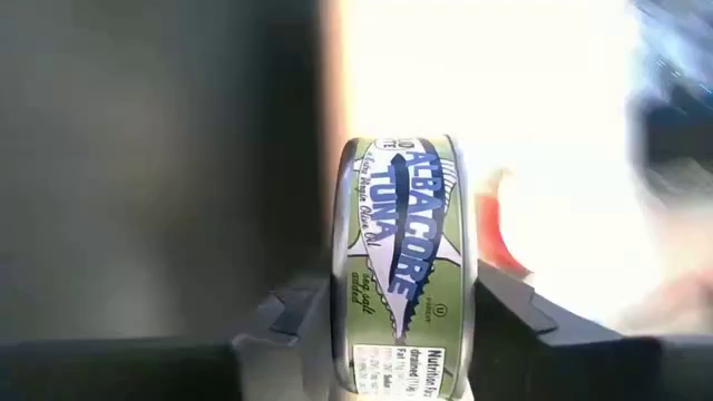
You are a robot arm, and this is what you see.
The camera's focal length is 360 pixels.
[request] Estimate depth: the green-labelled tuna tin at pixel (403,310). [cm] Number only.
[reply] 7.9
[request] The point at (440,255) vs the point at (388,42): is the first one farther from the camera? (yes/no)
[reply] No.
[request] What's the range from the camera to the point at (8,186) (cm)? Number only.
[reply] 24.5
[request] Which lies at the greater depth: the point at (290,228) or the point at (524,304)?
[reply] point at (290,228)
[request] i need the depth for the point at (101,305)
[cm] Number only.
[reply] 27.0
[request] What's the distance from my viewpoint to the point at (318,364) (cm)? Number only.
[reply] 6.8
